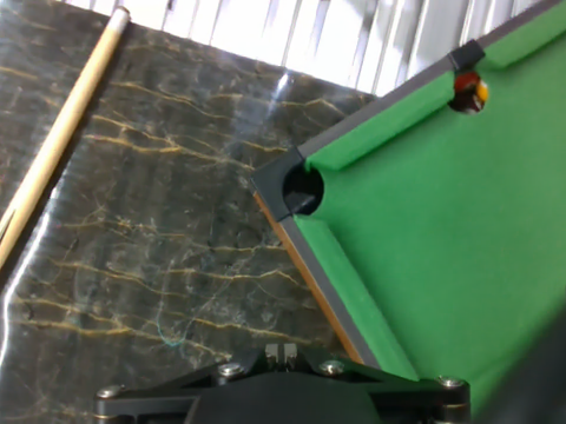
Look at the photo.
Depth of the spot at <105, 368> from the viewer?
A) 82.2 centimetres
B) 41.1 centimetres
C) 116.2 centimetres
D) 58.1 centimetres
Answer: B
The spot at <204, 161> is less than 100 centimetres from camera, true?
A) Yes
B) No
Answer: A
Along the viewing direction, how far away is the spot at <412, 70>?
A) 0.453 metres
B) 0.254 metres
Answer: A
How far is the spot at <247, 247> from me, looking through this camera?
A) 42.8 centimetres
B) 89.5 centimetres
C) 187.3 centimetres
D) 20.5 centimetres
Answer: A
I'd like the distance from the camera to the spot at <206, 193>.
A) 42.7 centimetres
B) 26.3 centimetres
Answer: A
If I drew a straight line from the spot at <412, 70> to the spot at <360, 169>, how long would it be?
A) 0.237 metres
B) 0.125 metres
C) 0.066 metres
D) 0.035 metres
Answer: B
